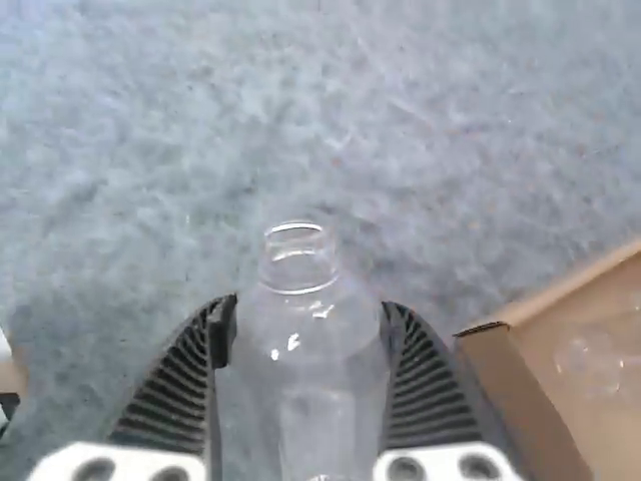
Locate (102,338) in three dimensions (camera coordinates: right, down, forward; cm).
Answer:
(-10.4, 4.5, 20.8)

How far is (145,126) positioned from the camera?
24.2 cm

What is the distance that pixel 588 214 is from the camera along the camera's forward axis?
0.265 metres

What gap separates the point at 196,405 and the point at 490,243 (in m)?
0.200

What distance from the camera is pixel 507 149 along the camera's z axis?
0.271 metres

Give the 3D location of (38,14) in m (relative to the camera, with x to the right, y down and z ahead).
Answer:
(-0.166, -0.129, 0.256)

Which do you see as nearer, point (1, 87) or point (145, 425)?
point (145, 425)

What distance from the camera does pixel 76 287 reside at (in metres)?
0.214

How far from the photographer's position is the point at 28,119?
23.7 centimetres

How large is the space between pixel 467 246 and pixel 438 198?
0.031 meters

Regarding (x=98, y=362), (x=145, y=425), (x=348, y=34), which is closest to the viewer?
(x=145, y=425)

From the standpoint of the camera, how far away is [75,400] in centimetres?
19.8

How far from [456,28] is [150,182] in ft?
0.702

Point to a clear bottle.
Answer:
(300, 332)

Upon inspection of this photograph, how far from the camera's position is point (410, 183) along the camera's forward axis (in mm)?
255

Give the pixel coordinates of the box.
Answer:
[531,391]

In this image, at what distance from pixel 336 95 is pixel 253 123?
0.052m

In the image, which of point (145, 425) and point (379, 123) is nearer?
point (145, 425)

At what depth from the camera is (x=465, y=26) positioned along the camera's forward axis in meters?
0.296
